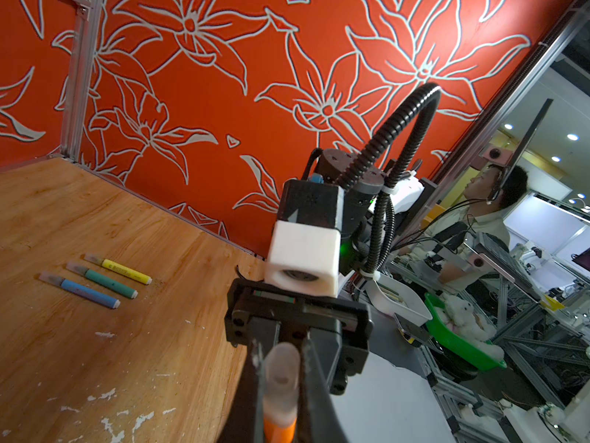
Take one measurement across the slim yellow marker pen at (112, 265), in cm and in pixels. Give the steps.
Physical span ≈ 14.1 cm
Opposite edges: (84, 254), (151, 282)
Span in the image = √((151 - 84)² + (282 - 254)²) = 73 px
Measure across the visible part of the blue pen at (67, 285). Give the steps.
Physical span ≈ 14.2 cm
Opposite edges: (40, 274), (118, 305)
Span in the image = √((118 - 40)² + (305 - 274)²) = 84 px
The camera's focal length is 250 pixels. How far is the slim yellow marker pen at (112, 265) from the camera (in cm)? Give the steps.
Depth = focal length · physical span / span in the image = 250 · 14.1 / 73 = 48.3 cm
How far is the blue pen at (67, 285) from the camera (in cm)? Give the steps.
Depth = focal length · physical span / span in the image = 250 · 14.2 / 84 = 42.3 cm
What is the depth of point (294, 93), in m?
0.67
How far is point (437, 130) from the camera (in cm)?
68.0
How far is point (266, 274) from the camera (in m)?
0.11
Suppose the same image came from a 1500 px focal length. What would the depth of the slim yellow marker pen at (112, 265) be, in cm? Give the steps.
Depth = focal length · physical span / span in the image = 1500 · 14.1 / 73 = 289.7 cm
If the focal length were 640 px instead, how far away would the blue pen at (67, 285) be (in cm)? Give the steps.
Depth = focal length · physical span / span in the image = 640 · 14.2 / 84 = 108.2 cm
